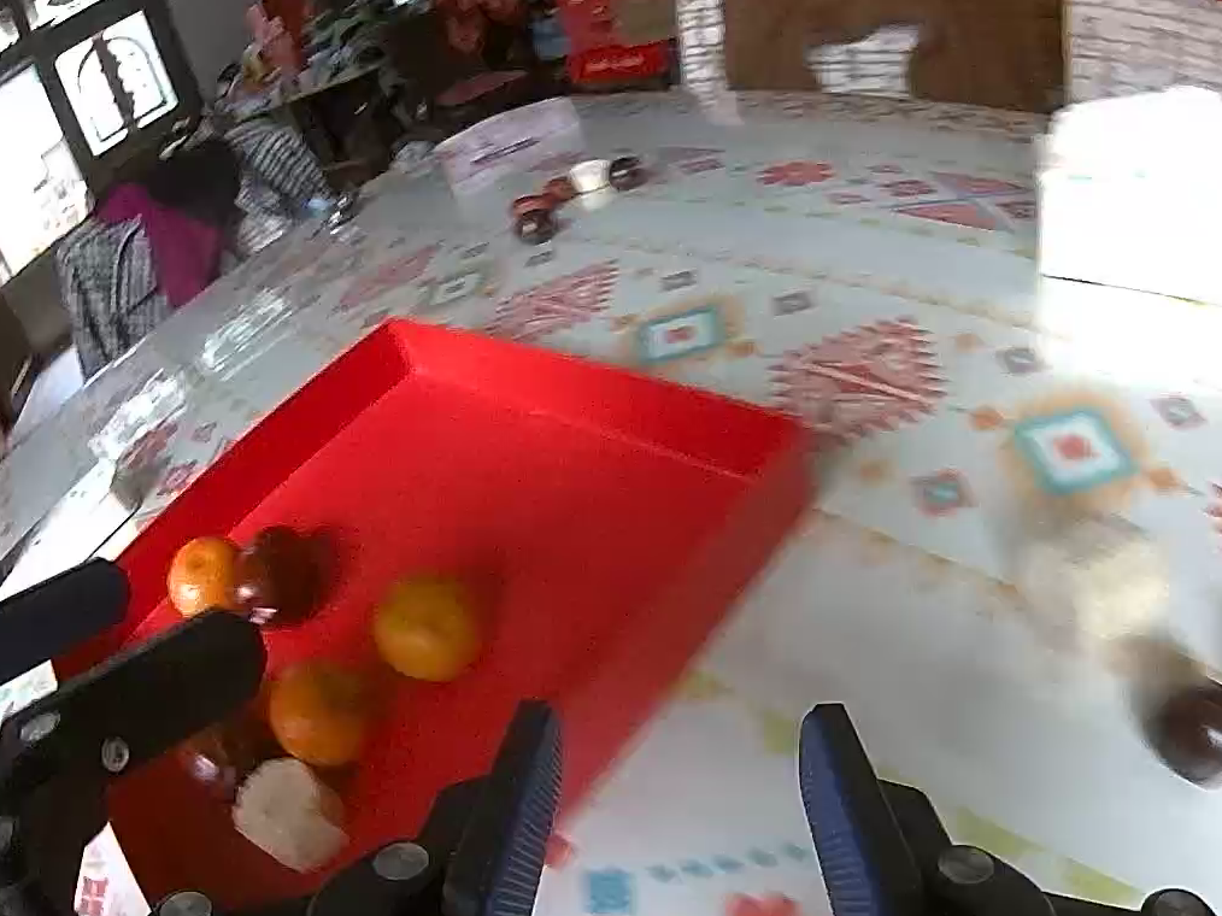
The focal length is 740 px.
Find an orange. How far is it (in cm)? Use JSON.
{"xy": [422, 624], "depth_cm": 20.7}
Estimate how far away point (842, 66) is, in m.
0.76
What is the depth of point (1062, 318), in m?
0.30
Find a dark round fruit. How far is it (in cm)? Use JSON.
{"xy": [1199, 728], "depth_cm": 14.1}
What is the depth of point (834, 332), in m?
0.32
